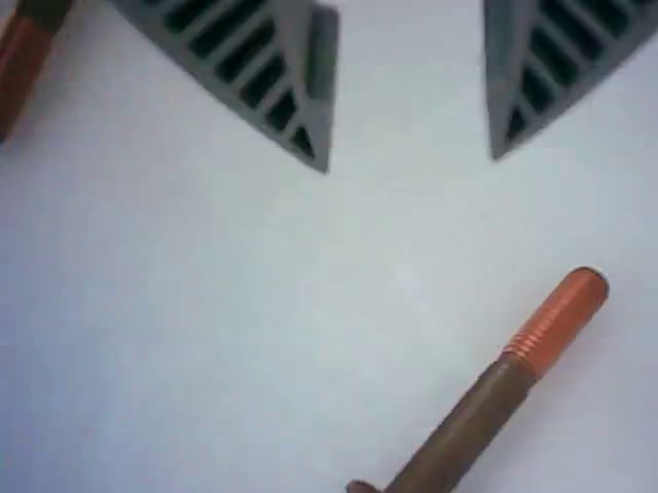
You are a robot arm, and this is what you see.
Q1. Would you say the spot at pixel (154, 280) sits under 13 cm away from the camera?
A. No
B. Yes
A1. A. No

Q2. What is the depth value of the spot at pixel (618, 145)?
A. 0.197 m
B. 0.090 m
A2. A. 0.197 m

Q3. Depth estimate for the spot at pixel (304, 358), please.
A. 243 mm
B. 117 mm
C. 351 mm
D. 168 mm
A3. A. 243 mm

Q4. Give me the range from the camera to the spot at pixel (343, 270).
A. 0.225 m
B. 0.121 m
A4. A. 0.225 m

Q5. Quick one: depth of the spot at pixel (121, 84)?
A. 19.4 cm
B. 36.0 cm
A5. A. 19.4 cm

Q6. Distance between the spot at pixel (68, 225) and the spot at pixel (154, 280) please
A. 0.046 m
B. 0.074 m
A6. A. 0.046 m

